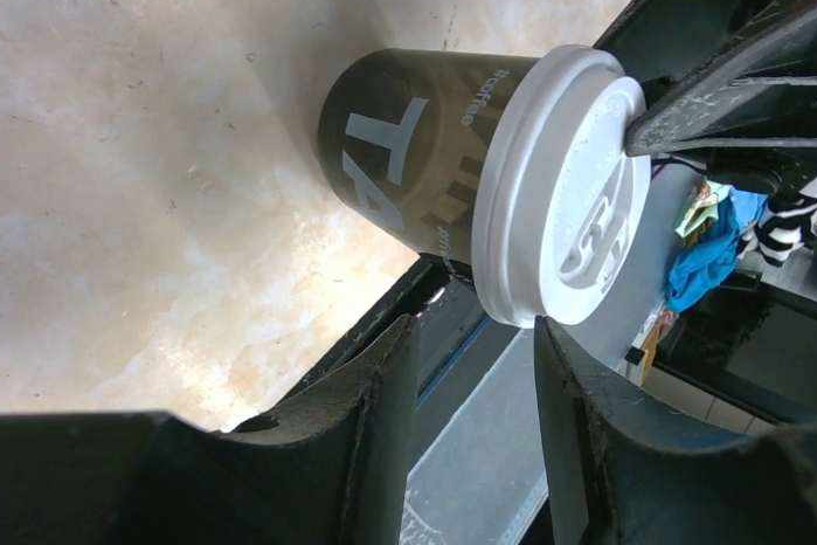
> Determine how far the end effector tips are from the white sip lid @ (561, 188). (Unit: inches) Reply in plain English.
About 1.9 inches.
